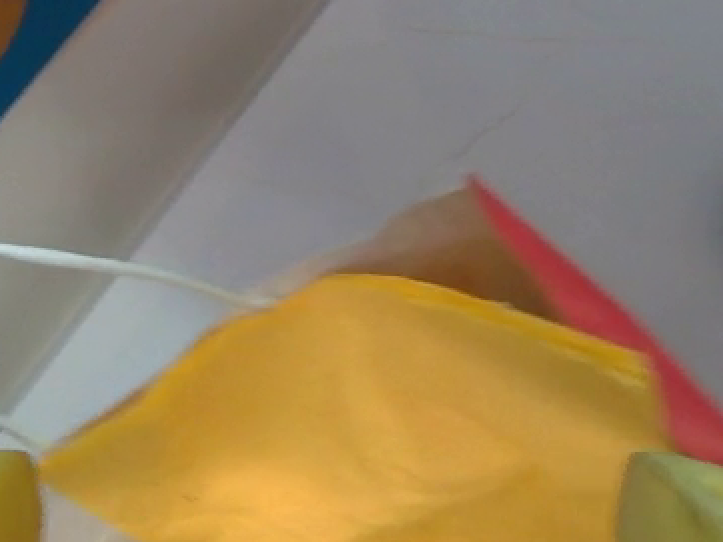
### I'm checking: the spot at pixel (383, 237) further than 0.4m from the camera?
No

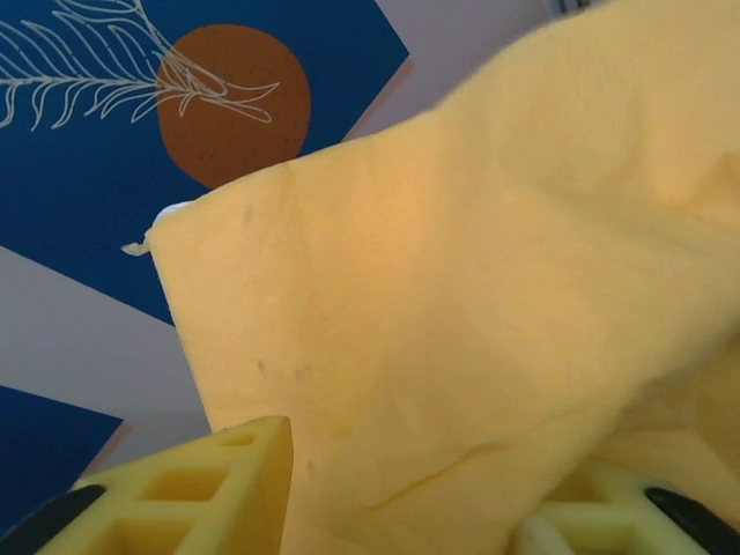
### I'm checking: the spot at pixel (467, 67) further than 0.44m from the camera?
Yes

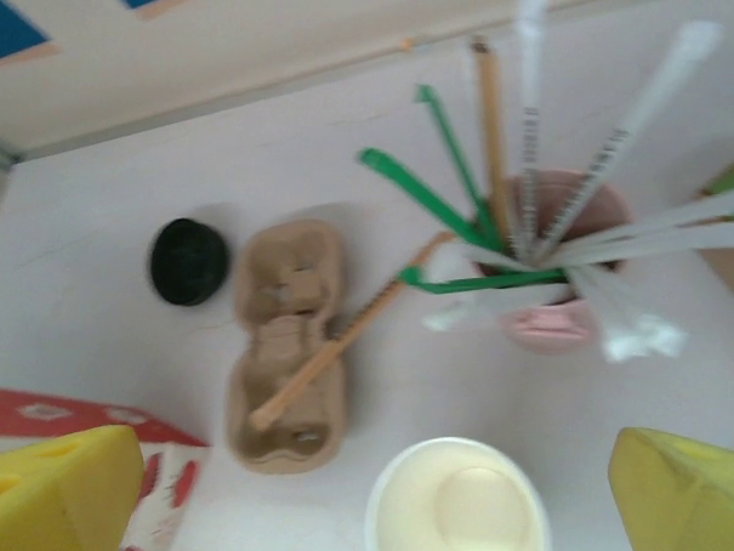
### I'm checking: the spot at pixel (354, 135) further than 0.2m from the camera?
Yes

